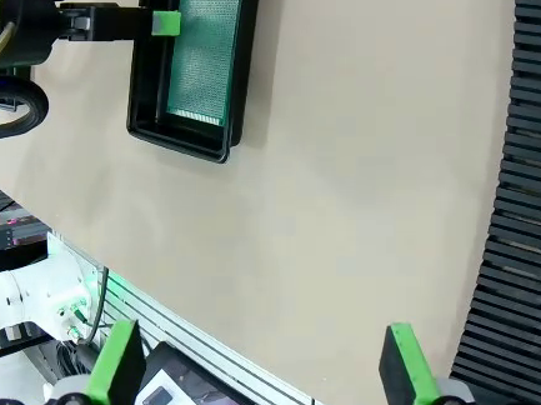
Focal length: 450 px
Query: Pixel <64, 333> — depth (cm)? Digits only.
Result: 86.0
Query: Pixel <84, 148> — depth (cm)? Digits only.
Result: 55.1
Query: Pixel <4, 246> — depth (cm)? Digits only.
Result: 178.6
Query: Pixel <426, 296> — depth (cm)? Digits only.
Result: 29.4
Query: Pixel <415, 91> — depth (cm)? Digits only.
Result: 27.9
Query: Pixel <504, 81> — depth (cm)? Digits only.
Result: 24.1
